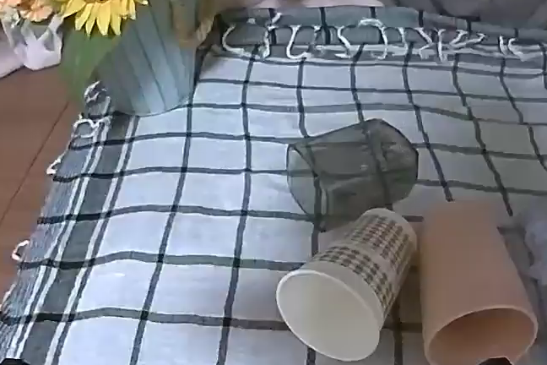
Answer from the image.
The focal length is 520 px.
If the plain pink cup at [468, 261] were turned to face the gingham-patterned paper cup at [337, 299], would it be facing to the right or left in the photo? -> left
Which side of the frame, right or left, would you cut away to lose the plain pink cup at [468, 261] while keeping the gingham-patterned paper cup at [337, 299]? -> right
